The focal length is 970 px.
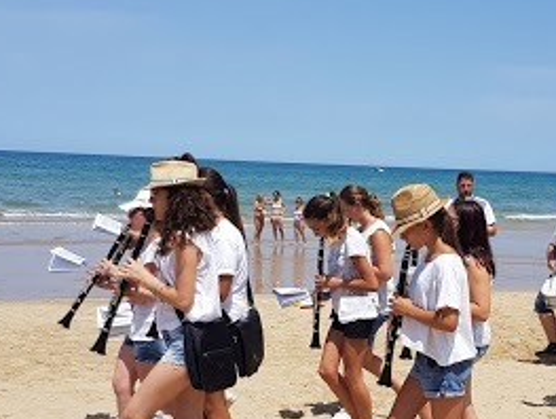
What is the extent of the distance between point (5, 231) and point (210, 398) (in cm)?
2406

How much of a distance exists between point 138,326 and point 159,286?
1.22 metres

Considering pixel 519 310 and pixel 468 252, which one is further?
pixel 519 310

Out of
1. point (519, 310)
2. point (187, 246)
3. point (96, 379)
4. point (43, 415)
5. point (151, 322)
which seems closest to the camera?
point (187, 246)

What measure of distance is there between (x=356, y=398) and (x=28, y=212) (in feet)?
107

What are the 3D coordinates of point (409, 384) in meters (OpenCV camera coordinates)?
(0.64, 0.86, 4.67)

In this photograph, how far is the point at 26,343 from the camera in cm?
1041

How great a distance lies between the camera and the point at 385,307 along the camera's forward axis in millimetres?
6524

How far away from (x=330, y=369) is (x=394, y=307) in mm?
1762

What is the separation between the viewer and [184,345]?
15.0ft

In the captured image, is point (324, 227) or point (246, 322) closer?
point (246, 322)

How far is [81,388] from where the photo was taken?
8.29m

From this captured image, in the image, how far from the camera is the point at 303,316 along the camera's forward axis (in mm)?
12042

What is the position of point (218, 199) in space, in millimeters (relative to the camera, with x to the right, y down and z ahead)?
(-323, -47, 5520)

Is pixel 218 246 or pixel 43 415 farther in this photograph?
pixel 43 415

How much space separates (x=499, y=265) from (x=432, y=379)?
59.3 ft

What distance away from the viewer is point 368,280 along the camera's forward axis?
234 inches

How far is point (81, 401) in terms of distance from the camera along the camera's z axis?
779 centimetres

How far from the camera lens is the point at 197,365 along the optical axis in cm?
451

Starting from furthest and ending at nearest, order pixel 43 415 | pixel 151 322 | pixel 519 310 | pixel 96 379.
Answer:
pixel 519 310
pixel 96 379
pixel 43 415
pixel 151 322

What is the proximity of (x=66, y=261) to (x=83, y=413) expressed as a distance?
178 cm

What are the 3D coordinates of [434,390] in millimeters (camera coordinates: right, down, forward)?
(742, 860, 4511)

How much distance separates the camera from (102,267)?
4.93 meters
